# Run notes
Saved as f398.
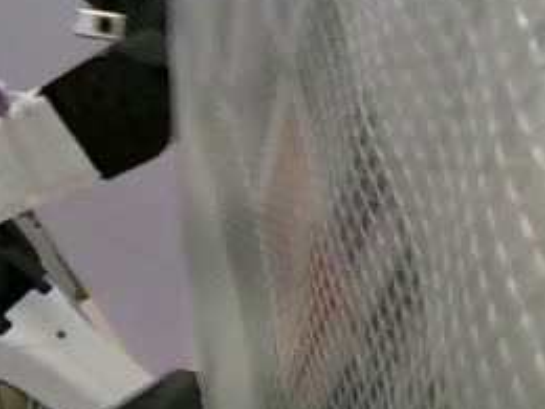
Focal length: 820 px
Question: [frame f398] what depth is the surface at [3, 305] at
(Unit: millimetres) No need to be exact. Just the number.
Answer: 584

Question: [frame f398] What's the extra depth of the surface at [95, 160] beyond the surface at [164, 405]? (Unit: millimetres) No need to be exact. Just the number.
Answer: 334

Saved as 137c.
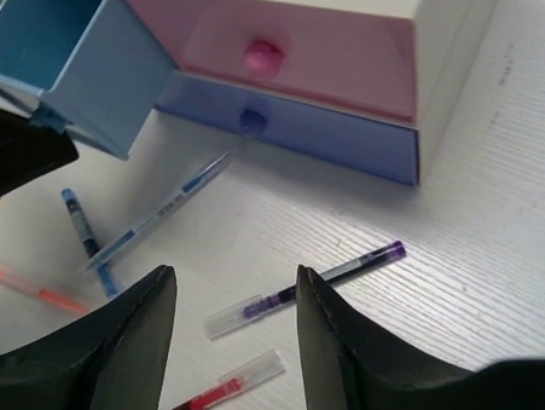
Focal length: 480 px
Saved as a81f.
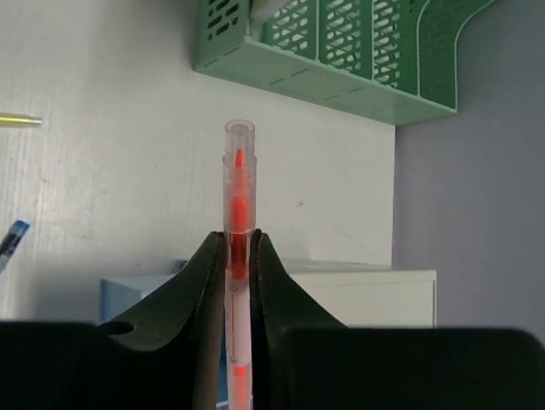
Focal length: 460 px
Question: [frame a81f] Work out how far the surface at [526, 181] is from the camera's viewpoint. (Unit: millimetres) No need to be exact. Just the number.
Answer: 508

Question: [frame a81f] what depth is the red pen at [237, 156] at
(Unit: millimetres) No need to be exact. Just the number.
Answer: 129

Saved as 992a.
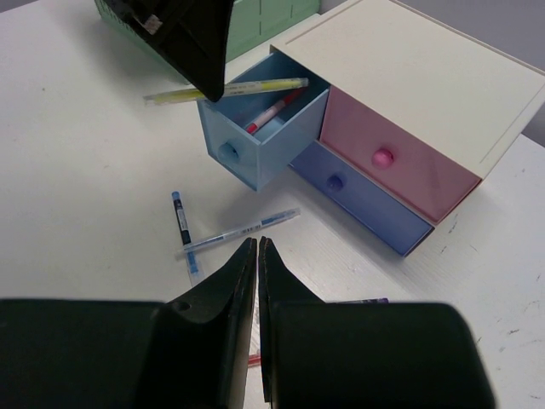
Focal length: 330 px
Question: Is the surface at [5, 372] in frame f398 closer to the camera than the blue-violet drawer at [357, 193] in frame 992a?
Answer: Nope

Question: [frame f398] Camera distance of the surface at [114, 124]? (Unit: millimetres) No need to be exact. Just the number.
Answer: 440

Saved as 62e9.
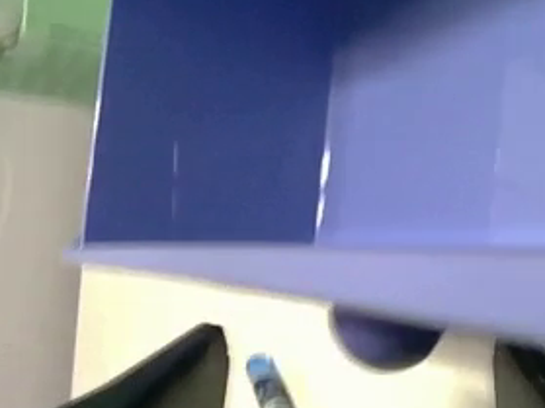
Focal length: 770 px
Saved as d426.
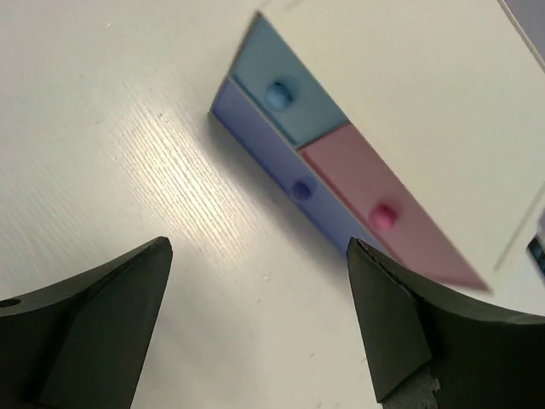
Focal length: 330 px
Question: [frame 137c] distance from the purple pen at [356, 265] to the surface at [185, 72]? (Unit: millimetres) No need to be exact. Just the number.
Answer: 162

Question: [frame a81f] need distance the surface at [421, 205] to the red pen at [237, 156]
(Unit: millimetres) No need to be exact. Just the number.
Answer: 524

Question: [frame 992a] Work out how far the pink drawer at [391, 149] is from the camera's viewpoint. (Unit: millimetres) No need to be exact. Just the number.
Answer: 303

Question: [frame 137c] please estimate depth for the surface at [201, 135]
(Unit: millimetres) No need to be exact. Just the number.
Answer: 381

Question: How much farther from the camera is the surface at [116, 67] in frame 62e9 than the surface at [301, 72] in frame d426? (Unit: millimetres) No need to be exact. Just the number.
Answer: 36

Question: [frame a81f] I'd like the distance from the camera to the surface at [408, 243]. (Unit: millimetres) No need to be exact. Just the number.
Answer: 622

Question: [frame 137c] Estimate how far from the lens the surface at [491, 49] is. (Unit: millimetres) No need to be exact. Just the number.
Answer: 334

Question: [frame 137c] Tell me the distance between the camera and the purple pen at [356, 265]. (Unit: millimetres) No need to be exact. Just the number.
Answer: 298

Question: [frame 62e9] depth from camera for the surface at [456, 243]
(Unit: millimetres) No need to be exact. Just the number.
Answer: 181

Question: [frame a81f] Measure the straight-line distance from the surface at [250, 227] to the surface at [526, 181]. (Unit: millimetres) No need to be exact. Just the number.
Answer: 464

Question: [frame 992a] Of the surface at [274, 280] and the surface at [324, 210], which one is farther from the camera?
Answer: surface at [324, 210]

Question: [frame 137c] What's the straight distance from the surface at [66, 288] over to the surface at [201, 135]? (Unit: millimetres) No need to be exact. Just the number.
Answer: 162

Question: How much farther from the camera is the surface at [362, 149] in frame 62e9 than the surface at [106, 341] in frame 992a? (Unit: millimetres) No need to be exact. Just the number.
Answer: 193

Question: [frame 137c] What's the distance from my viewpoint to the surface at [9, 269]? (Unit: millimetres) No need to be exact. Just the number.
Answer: 391

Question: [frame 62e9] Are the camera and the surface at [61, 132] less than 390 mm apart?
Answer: Nope

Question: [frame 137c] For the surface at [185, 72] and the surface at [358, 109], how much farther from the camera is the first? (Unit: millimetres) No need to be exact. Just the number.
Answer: 54

